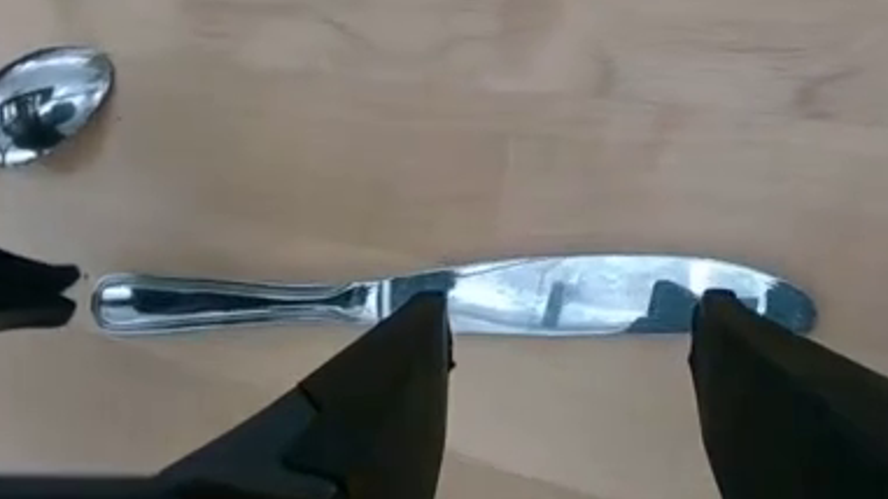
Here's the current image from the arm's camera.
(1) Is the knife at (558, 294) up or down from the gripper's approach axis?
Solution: To aim directly at the knife at (558, 294), the end effector must shift, in its own frame, down.
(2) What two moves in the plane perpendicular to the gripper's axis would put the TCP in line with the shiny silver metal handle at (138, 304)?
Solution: Move the gripper 4.8 inches left and 2.5 inches down.
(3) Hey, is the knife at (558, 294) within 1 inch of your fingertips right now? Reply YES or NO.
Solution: NO
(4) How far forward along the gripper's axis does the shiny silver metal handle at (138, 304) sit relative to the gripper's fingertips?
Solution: 4.3 inches ahead.
